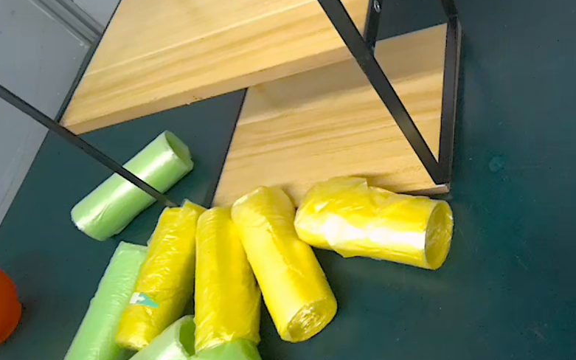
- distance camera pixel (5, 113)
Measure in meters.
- 0.930 meters
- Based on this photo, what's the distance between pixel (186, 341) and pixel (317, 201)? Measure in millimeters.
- 163 millimeters
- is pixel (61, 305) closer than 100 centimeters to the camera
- yep
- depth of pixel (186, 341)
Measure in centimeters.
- 47.2 centimeters
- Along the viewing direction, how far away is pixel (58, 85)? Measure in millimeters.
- 992 millimeters
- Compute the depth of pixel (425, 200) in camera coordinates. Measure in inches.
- 15.3 inches
